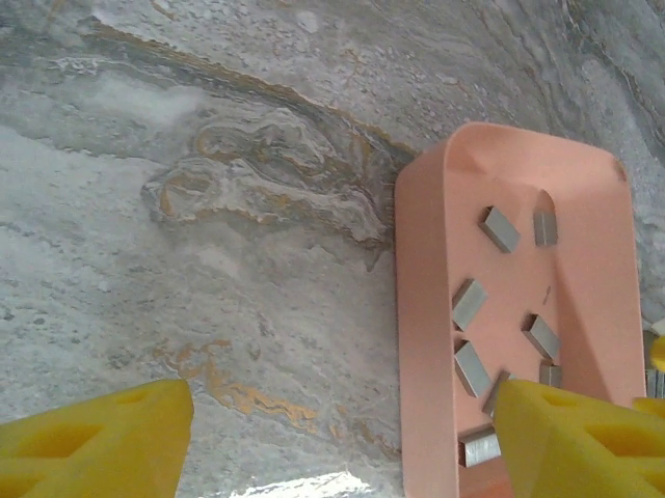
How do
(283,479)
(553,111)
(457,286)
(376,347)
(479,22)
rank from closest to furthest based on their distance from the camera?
(283,479), (376,347), (457,286), (479,22), (553,111)

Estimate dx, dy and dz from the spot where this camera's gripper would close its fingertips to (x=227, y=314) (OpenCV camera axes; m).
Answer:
(-0.044, -0.010, 0.065)

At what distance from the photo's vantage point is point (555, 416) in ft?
0.231

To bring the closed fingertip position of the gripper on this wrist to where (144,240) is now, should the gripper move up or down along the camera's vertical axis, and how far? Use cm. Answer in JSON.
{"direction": "up", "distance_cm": 3.8}

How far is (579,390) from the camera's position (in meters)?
0.242

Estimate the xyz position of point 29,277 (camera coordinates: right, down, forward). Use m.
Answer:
(-0.100, 0.009, 0.130)

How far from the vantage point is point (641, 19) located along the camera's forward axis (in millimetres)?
321

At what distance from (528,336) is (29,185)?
0.242 m

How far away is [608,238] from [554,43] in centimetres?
13.5

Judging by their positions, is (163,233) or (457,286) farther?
(457,286)

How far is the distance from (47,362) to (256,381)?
0.233 feet

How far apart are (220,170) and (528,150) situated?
150 millimetres

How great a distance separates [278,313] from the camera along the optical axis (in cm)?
16.8

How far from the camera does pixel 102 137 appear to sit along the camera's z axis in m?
0.143

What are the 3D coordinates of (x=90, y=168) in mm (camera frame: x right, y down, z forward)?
(-86, -28, 140)

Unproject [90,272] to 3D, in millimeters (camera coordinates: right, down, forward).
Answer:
(-84, 8, 138)

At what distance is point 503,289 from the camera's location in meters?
0.226

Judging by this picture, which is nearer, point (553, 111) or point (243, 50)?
point (243, 50)

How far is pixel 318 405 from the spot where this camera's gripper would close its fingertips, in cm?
8.6

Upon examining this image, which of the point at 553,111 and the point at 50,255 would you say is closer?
the point at 50,255

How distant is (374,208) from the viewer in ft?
0.633

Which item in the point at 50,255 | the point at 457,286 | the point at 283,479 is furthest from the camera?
the point at 457,286

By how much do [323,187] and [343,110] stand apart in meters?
0.039

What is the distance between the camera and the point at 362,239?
0.189m

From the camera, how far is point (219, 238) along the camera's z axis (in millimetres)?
159

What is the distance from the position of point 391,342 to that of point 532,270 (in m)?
0.105

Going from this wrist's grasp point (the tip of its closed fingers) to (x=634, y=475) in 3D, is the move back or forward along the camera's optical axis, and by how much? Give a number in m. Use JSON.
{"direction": "back", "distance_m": 0.039}
